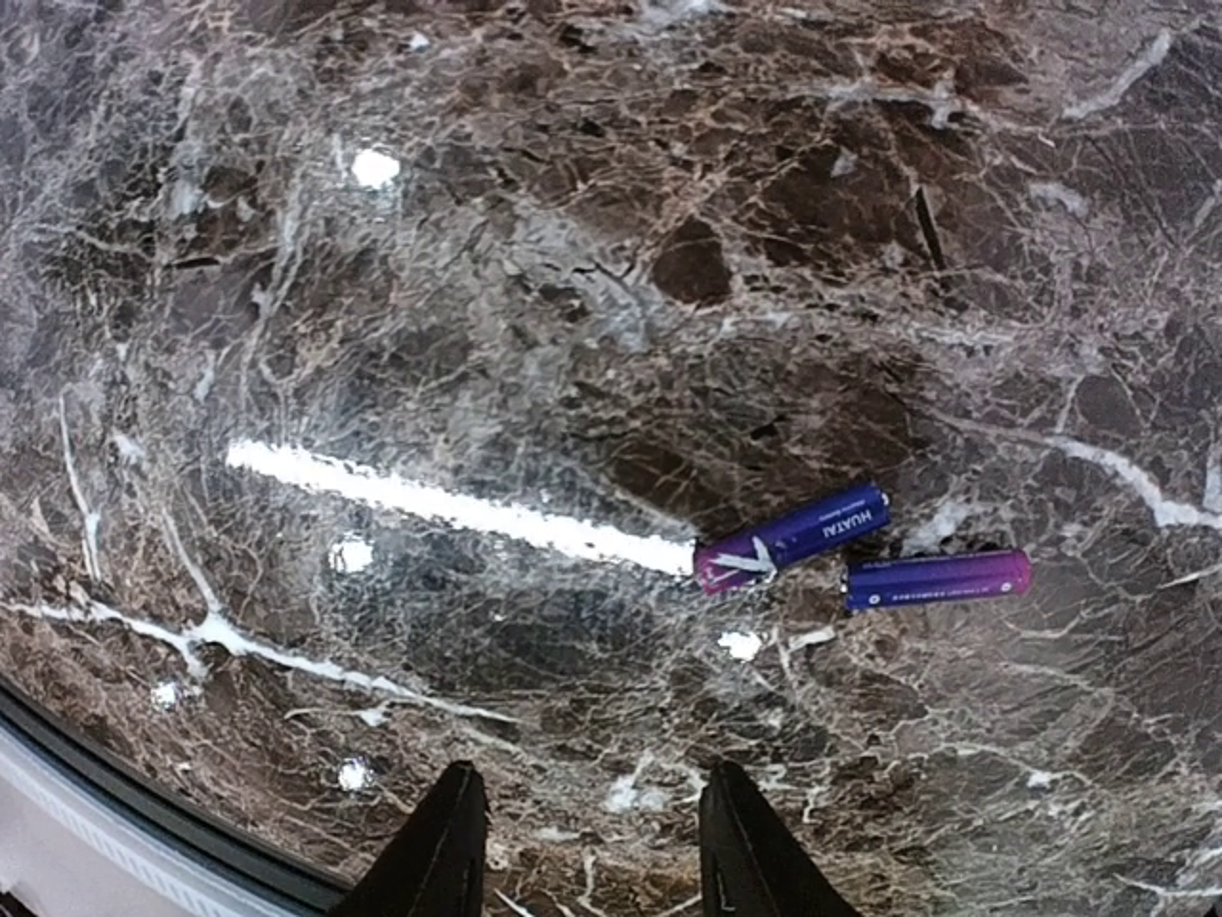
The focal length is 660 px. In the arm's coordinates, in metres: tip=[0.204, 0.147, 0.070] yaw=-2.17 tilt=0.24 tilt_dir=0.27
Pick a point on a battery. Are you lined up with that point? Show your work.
Battery: at (816, 526)
Where the gripper would land: (642, 609)
Offset right in the picture ≈ 0.036 m
Offset up in the picture ≈ 0.027 m
Picture right, in the arm's axes = (cos(yaw), sin(yaw)) = (cos(-2.17), sin(-2.17)) = (-0.564, -0.826)
Picture up, in the arm's axes = (-sin(yaw), cos(yaw)) = (0.826, -0.564)
Move = offset right · picture right + offset up · picture up = 0.036 · (-0.564, -0.826) + 0.027 · (0.826, -0.564) = (0.002, -0.045) m
Target = tip + move = (0.204, 0.147) + (0.002, -0.045) = (0.206, 0.102) m
Distance to move = √(0.002² + (-0.045)²) = 0.045 m
Lined up (within 0.02 m)? 0.045 ≥ 0.02, so no
